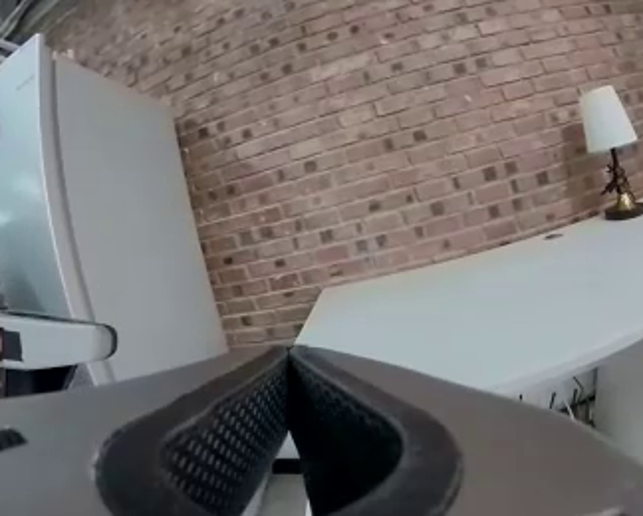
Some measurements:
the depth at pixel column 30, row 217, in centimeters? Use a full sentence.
Relative to the camera, pixel column 30, row 217 sits at a depth of 43.9 cm.
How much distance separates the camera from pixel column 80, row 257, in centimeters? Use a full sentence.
Pixel column 80, row 257 appears at a camera distance of 50.9 cm.
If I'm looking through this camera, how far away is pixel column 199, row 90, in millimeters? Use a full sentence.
Relative to the camera, pixel column 199, row 90 sits at a depth of 955 mm.
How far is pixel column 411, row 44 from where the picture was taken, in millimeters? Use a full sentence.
The estimated depth of pixel column 411, row 44 from the camera is 832 mm.
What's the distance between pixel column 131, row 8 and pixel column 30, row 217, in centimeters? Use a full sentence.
The segment joining pixel column 131, row 8 and pixel column 30, row 217 has a length of 119.9 cm.
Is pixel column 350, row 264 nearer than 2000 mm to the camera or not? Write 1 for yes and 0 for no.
1
